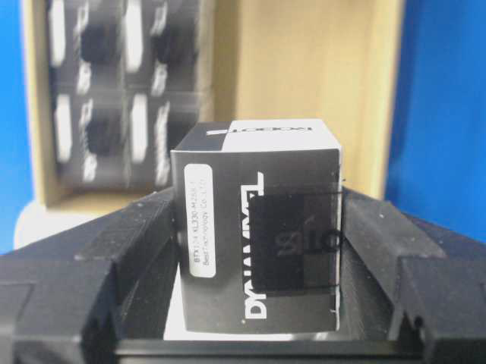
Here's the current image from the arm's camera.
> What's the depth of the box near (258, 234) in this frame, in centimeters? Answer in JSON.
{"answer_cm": 13.6}
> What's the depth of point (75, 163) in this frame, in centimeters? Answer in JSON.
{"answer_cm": 33.2}
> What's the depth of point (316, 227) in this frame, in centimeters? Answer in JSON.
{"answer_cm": 13.4}
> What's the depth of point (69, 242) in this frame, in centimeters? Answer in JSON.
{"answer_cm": 10.0}
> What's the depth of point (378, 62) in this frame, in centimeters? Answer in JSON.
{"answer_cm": 31.4}
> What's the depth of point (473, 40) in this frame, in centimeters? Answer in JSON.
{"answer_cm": 33.9}
